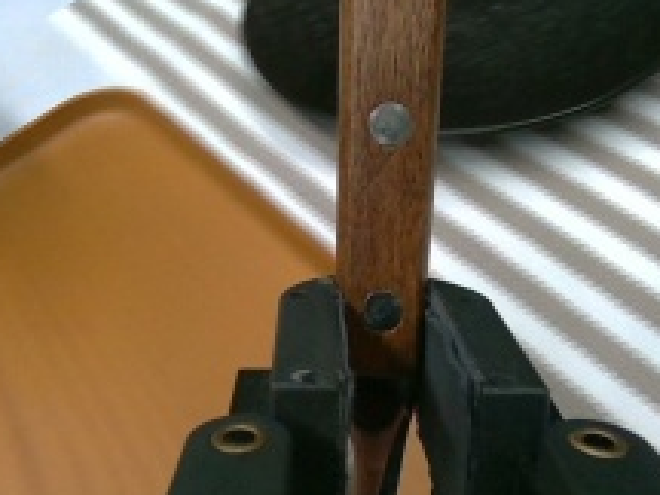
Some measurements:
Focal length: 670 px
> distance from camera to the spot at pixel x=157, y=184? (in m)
Its depth is about 0.294 metres.
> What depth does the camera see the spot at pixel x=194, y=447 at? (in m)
The camera is 0.066 metres from the spot at pixel x=194, y=447.
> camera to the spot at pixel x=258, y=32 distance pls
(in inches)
I'd say 12.6 inches.
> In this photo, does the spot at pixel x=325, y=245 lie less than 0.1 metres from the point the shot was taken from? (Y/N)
N
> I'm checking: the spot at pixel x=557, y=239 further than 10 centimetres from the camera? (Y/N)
Y
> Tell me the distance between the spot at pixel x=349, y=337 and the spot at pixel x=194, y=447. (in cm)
Close to 3.3 centimetres.
